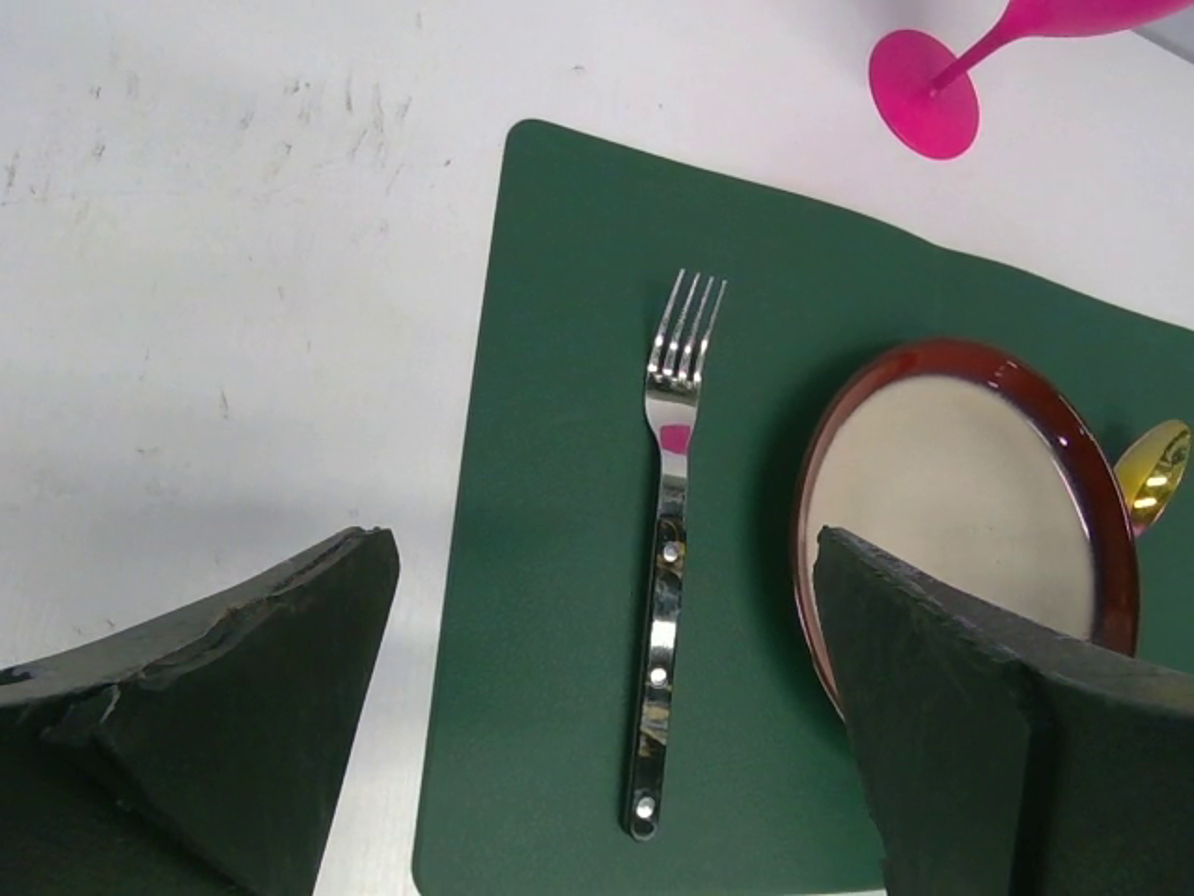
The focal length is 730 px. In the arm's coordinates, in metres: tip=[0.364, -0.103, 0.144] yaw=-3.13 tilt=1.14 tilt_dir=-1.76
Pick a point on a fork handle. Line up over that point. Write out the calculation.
Fork handle: at (644, 794)
Spot straight below the gripper: (468, 576)
Error right in the picture ≈ 0.067 m
Error up in the picture ≈ -0.076 m
Picture right, in the arm's axes = (cos(yaw), sin(yaw)) = (cos(-3.13), sin(-3.13)) = (-1.000, -0.012)
Picture up, in the arm's axes = (-sin(yaw), cos(yaw)) = (0.012, -1.000)
Move = error right × picture right + error up × picture up = 0.067 × (-1.000, -0.012) + (-0.076) × (0.012, -1.000) = (-0.068, 0.075) m
Goal = tip + move = (0.364, -0.103) + (-0.068, 0.075) = (0.296, -0.028) m
Length of the move = √((-0.068)² + 0.075²) = 0.101 m
Lined up already (within 0.02 m)? 0.101 ≥ 0.02, so no
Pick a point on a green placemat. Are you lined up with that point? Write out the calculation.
Green placemat: at (599, 224)
Spot straight below the gripper: (468, 576)
Error right in the picture ≈ 0.048 m
Error up in the picture ≈ 0.145 m
Picture right, in the arm's axes = (cos(yaw), sin(yaw)) = (cos(-3.13), sin(-3.13)) = (-1.000, -0.012)
Picture up, in the arm's axes = (-sin(yaw), cos(yaw)) = (0.012, -1.000)
Move = error right × picture right + error up × picture up = 0.048 × (-1.000, -0.012) + 0.145 × (0.012, -1.000) = (-0.046, -0.146) m
Goal = tip + move = (0.364, -0.103) + (-0.046, -0.146) = (0.318, -0.249) m
Length of the move = √((-0.046)² + (-0.146)²) = 0.153 m
Lined up (within 0.02 m)? 0.153 ≥ 0.02, so no
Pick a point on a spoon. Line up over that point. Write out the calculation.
Spoon: at (1150, 467)
Spot straight below the gripper: (468, 576)
Error right in the picture ≈ 0.334 m
Error up in the picture ≈ 0.061 m
Picture right, in the arm's axes = (cos(yaw), sin(yaw)) = (cos(-3.13), sin(-3.13)) = (-1.000, -0.012)
Picture up, in the arm's axes = (-sin(yaw), cos(yaw)) = (0.012, -1.000)
Move = error right × picture right + error up × picture up = 0.334 × (-1.000, -0.012) + 0.061 × (0.012, -1.000) = (-0.333, -0.065) m
Goal = tip + move = (0.364, -0.103) + (-0.333, -0.065) = (0.031, -0.168) m
Length of the move = √((-0.333)² + (-0.065)²) = 0.339 m
Lined up already (within 0.02 m)? 0.339 ≥ 0.02, so no
